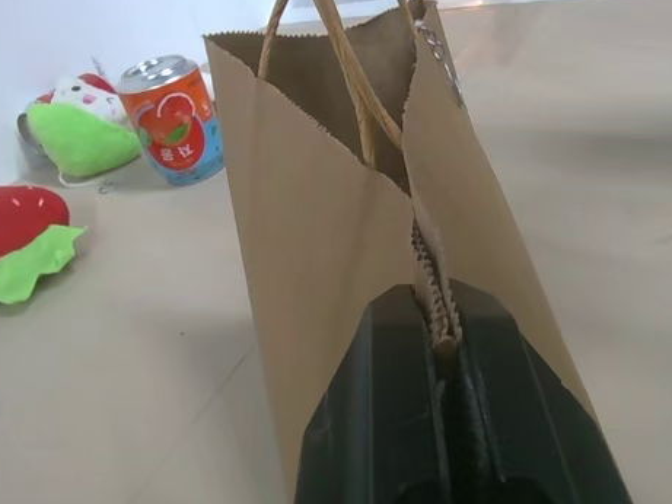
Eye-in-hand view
Of the point at column 198, row 341 and the point at column 41, row 292, which one is farther from the camera? Answer in a sentence.
Answer:
Of the point at column 41, row 292 and the point at column 198, row 341, the one farther from the camera is the point at column 41, row 292.
The point at column 436, row 347 vs the point at column 661, row 258, which is nearer the lens? Answer in a sentence.
Answer:
Between the point at column 436, row 347 and the point at column 661, row 258, the lens is nearest to the point at column 436, row 347.
what is distance of the point at column 38, row 394 to the camera
Measure in cm. Round it. Answer in a sentence.
Answer:
Relative to the camera, the point at column 38, row 394 sits at a depth of 30 cm.
Camera-to-point at column 582, row 426 range (cm)? Round it. Answer in a sentence.
Answer:
The point at column 582, row 426 appears at a camera distance of 6 cm.
